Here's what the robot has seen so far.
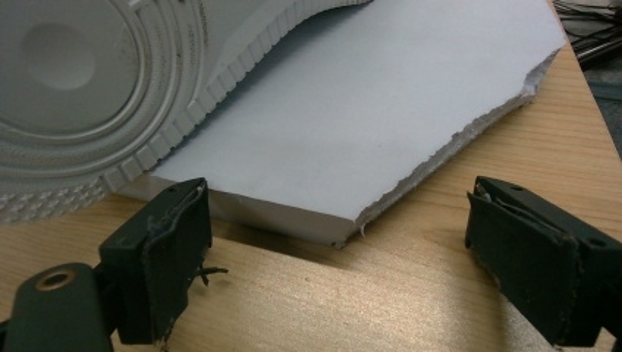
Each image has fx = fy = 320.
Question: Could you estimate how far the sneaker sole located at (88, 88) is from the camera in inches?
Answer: 3.0 inches.

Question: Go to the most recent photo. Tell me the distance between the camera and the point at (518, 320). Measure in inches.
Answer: 3.4 inches.

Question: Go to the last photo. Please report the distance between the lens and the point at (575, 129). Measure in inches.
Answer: 5.1 inches.

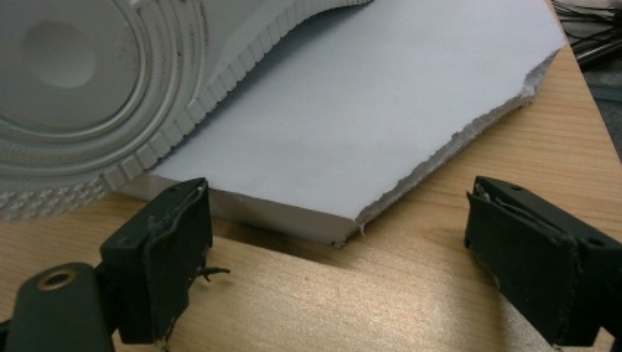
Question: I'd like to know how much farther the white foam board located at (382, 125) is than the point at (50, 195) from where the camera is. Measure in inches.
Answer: 1.2 inches.

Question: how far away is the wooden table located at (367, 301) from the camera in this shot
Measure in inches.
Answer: 3.7 inches.

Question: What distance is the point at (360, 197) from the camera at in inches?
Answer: 3.7 inches.

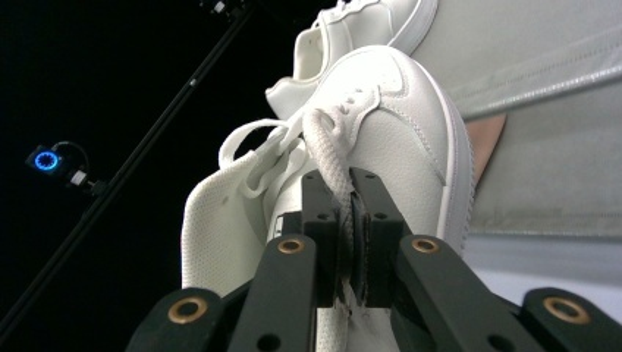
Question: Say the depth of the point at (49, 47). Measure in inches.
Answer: 39.9 inches.

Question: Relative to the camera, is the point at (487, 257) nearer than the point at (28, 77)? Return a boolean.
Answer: True

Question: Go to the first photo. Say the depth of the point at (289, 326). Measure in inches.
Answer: 3.5 inches.

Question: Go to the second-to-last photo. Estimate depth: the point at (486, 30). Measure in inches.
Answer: 5.8 inches.

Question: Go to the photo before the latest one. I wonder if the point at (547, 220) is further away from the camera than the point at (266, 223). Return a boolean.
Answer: False

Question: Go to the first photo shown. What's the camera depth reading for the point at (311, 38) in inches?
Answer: 6.0 inches.

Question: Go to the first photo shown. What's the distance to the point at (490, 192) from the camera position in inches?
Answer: 3.2 inches.

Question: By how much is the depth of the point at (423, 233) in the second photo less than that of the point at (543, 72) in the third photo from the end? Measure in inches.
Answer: 1.0 inches.

